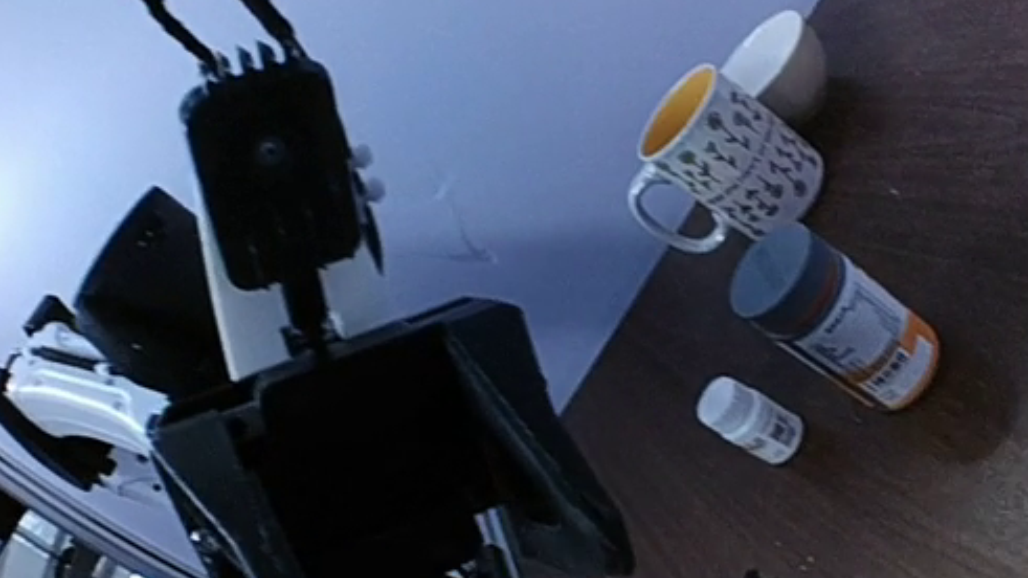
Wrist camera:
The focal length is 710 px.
### How wide is the white bottle @ (x=738, y=413), for grasping purposes?
around 0.032 metres

### which is deeper the patterned mug @ (x=714, y=145) or the white bottle @ (x=738, y=413)
the patterned mug

### dist the patterned mug @ (x=714, y=145) to the white bottle @ (x=738, y=413)?
around 0.191 metres

